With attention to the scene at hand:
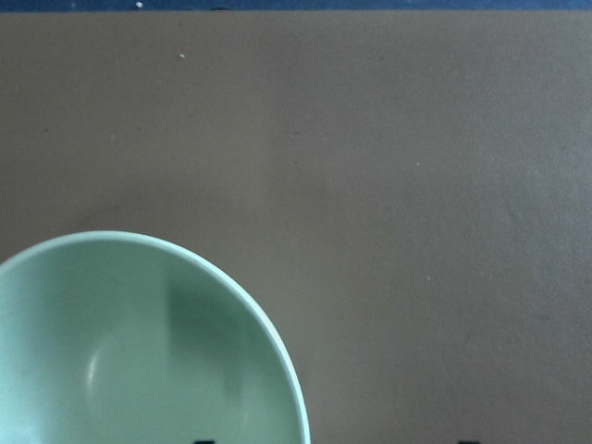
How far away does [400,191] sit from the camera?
0.615ft

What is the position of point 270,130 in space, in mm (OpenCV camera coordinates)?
(-12, -41, 196)

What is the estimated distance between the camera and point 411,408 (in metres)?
0.181

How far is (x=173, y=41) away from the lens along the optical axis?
0.669 feet

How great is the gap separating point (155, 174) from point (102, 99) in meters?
0.046

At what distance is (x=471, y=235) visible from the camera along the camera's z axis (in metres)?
0.183

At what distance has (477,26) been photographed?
189mm

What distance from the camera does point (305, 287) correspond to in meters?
0.189

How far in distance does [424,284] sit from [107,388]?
0.466ft

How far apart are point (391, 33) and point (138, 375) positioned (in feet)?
0.612

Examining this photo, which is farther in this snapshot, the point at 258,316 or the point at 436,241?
the point at 436,241

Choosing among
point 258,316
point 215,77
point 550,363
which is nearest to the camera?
point 258,316

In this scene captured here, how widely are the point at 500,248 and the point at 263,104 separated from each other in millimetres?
122

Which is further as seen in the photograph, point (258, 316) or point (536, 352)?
point (536, 352)

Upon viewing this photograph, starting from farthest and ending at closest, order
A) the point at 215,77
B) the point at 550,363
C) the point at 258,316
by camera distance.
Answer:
the point at 215,77, the point at 550,363, the point at 258,316

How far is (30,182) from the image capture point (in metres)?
0.207

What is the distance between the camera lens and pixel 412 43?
191 millimetres

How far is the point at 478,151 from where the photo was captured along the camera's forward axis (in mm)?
185

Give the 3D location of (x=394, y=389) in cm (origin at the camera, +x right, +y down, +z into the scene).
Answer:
(4.1, 7.2, 18.2)

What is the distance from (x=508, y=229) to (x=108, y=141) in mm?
186

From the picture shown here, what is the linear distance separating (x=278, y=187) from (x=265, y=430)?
10.1 cm

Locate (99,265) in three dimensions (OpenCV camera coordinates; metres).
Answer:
(-0.072, 0.016, 0.155)

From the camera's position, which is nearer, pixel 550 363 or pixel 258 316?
pixel 258 316
